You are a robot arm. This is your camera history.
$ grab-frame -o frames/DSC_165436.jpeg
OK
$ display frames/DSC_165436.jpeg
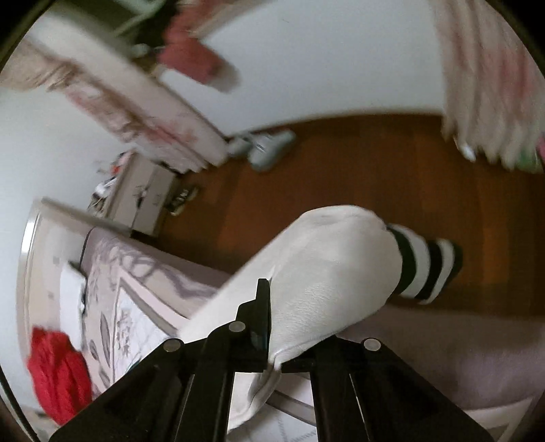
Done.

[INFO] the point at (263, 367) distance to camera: 6.4 cm
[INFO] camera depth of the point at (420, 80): 41.3 cm
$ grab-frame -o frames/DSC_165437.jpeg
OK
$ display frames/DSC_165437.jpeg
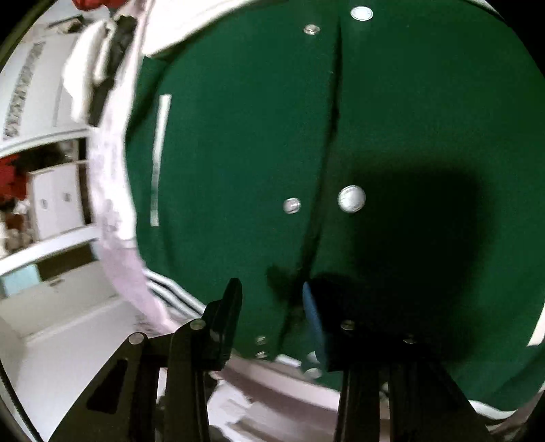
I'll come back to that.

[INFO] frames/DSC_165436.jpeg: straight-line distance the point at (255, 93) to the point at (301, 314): 83.8 cm
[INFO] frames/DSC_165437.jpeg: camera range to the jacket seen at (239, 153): 10.8 cm
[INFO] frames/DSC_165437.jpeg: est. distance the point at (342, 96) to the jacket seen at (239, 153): 6.2 cm
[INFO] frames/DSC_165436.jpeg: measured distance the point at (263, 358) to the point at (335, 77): 76.2 cm
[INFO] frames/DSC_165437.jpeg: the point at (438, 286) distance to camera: 7.0 cm
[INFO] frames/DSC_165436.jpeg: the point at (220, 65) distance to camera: 56.8 cm
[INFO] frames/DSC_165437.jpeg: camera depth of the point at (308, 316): 8.7 cm
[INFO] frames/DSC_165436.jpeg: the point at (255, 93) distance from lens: 69.0 cm
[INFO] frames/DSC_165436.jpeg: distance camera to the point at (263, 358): 6.5 cm
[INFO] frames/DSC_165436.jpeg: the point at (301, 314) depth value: 7.5 cm
